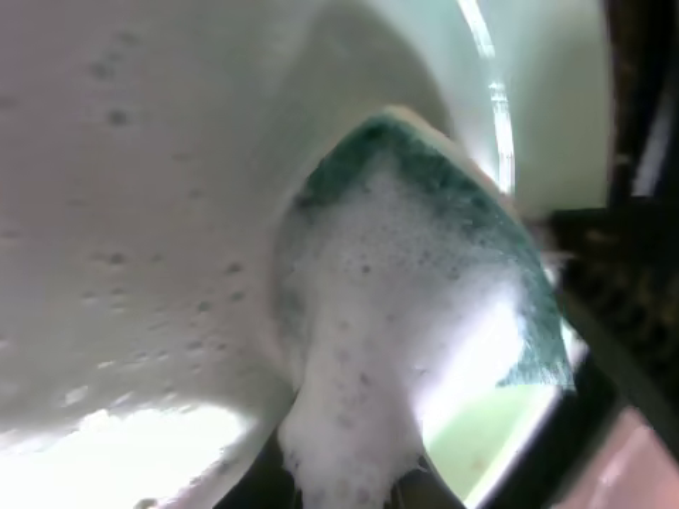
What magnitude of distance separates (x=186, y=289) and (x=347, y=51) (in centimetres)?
4.9

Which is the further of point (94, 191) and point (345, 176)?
point (345, 176)

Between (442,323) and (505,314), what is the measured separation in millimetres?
17

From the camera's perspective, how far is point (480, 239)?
92 mm

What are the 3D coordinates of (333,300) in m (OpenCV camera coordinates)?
(-0.001, 0.008, 0.082)

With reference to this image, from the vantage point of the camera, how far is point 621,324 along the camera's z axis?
0.093 metres

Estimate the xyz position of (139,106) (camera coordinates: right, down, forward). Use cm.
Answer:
(-2.8, -2.1, 6.4)

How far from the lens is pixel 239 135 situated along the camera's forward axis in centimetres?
7.5

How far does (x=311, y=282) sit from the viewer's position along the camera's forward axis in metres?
0.084

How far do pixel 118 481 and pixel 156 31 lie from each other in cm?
7.8

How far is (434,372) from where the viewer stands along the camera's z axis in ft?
0.279

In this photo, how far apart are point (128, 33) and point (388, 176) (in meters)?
0.048

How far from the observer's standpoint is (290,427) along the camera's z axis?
0.075 metres

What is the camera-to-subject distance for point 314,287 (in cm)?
8.3

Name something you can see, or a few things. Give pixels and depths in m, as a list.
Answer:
- foamy green-backed sponge [408,283]: 0.086 m
- mint-green plate [96,212]: 0.066 m

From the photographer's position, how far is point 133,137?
2.57 inches

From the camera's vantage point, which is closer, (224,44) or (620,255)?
(224,44)
